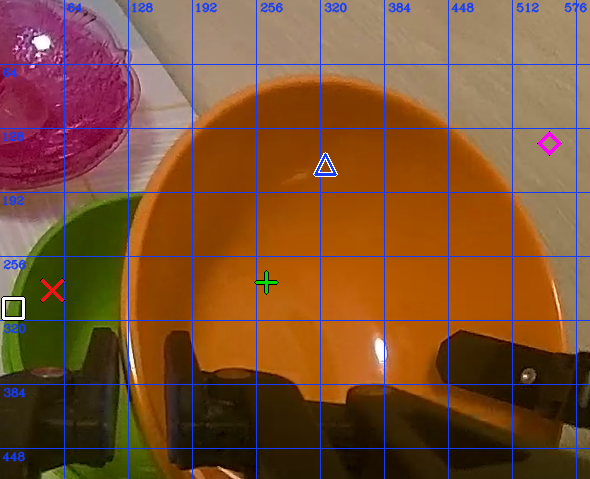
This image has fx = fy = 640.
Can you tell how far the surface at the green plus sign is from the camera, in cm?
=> That's 22.5 centimeters.
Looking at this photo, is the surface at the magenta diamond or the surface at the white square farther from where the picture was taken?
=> The more distant is the surface at the magenta diamond.
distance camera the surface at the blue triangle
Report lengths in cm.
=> Its depth is about 21.5 centimeters.
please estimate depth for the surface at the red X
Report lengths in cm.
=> 29.4 centimeters.
